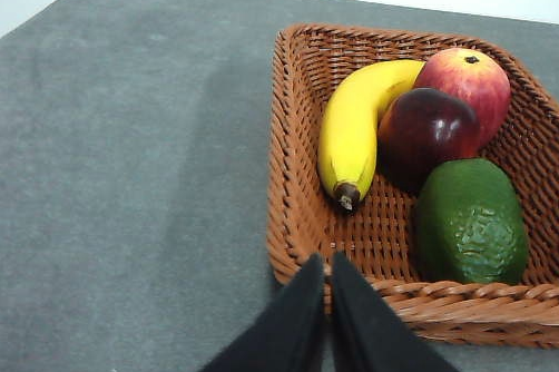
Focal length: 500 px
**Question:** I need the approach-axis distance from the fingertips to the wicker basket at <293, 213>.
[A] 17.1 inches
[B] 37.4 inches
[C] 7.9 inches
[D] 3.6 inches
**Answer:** D

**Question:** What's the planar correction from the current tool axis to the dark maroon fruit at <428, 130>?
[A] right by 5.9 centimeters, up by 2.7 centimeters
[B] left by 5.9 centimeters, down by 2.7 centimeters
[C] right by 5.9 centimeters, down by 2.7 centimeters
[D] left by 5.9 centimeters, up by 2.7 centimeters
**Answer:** C

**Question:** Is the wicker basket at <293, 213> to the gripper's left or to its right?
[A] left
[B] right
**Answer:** A

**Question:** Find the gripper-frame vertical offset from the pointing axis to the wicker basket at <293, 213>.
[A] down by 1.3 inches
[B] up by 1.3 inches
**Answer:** A

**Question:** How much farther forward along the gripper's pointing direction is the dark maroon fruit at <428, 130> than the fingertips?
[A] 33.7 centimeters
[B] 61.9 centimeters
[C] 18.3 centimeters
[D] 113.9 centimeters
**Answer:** C

